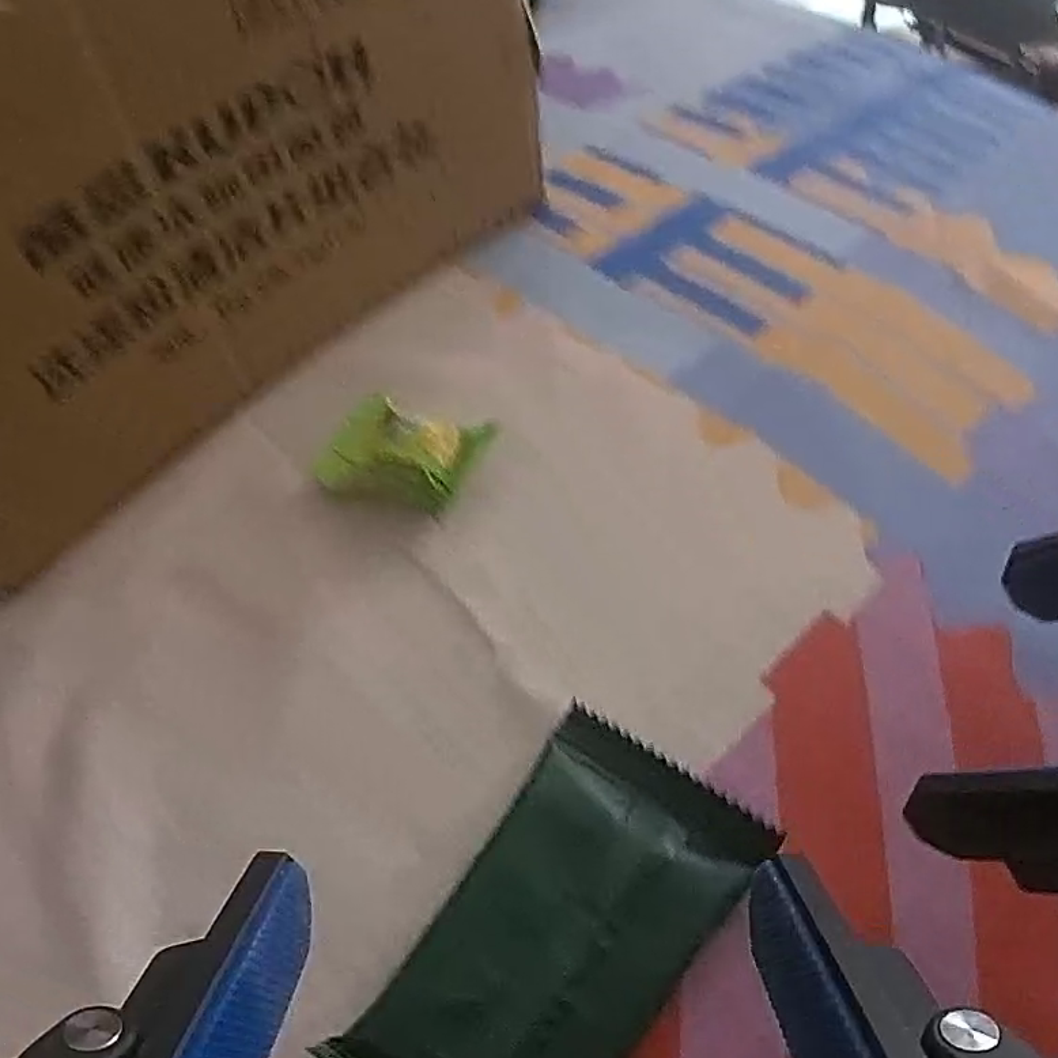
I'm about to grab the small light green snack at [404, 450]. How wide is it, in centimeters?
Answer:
roughly 2.3 centimeters
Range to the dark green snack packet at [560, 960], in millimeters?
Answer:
roughly 145 millimeters
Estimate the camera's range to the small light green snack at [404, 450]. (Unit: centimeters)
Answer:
roughly 19.6 centimeters
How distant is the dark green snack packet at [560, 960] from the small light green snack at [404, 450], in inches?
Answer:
roughly 4.8 inches
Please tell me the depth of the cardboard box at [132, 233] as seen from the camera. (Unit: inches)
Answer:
roughly 6.5 inches
